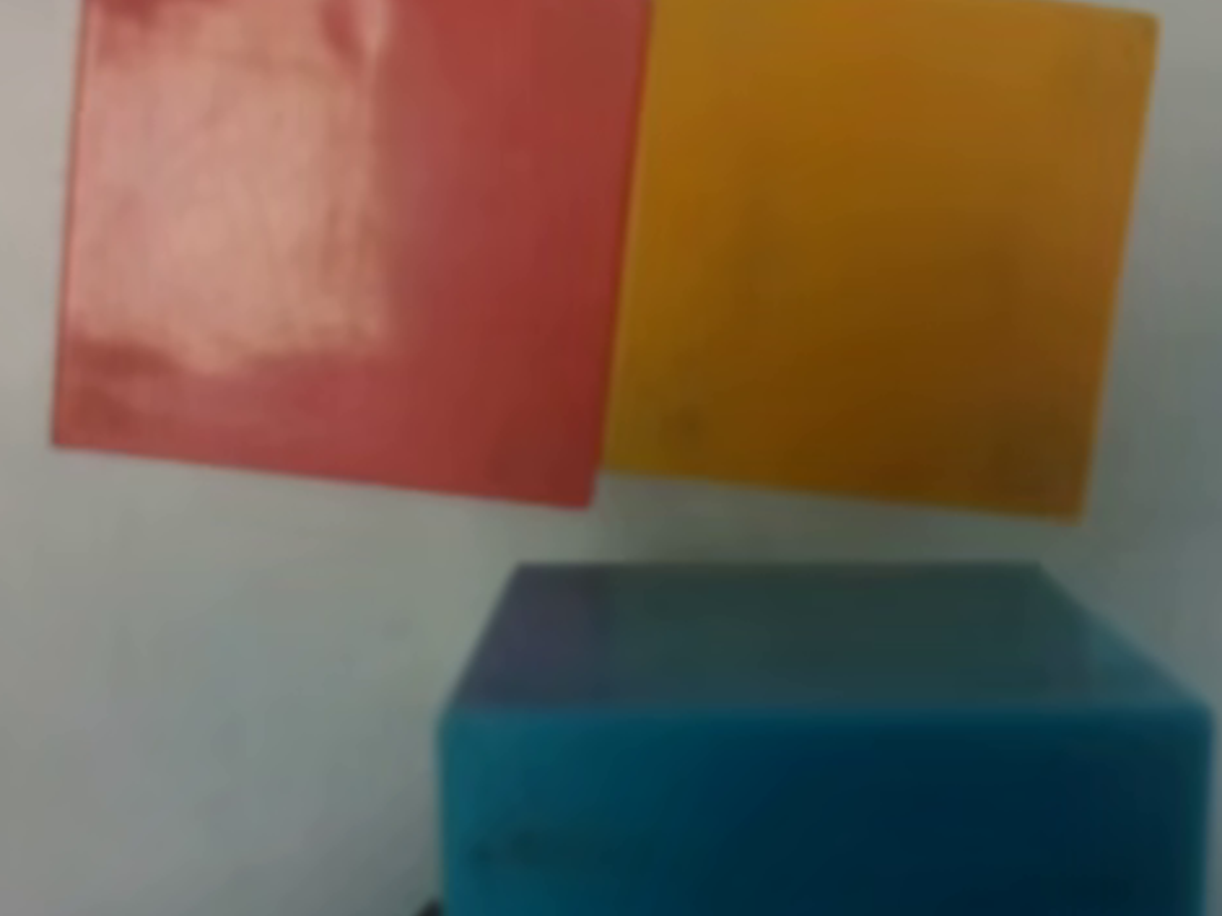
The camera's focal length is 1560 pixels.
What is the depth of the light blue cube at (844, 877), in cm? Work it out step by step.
Actual size ~ 4.3 cm
Opposite edges: (442, 877), (1205, 877)
Size in pixels = 1205 - 442 = 763 px
Distance from the camera = focal length * actual size / size in pixels = 1560 * 4.3 / 763 = 8.8 cm
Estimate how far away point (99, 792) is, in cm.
16.1
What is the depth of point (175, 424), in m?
0.120
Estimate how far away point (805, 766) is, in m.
0.086
